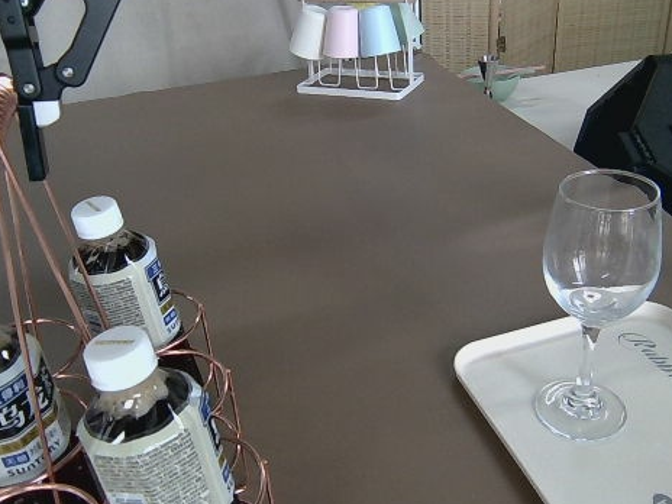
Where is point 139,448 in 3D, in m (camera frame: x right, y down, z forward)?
(-0.089, 0.089, 0.303)

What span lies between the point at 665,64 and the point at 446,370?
2.269 ft

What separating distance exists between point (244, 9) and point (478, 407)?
1726 mm

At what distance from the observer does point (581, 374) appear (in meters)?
0.53

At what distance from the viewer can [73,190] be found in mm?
1028

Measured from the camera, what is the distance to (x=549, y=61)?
2.30 metres

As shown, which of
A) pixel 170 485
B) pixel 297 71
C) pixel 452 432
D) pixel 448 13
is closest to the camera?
pixel 170 485

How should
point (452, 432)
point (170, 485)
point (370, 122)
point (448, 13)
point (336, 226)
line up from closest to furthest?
point (170, 485)
point (452, 432)
point (336, 226)
point (370, 122)
point (448, 13)

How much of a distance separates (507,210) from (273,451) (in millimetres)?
462

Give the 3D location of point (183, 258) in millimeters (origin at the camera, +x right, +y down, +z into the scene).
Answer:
(-185, 8, 816)

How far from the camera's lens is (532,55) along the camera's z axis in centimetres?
217.4

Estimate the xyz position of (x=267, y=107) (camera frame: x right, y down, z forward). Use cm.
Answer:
(-13.2, -27.7, 128.9)

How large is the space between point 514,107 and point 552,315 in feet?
2.95

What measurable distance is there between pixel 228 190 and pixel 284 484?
555 mm

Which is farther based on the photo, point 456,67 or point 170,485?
point 456,67

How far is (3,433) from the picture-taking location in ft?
1.23

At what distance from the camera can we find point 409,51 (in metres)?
1.29

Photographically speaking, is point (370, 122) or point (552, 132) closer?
point (370, 122)

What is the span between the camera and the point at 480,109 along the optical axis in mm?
1172

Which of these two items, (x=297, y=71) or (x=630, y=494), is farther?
(x=297, y=71)

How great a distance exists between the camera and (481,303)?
0.68 m

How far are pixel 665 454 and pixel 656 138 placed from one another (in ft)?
1.85

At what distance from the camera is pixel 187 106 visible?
1344 millimetres
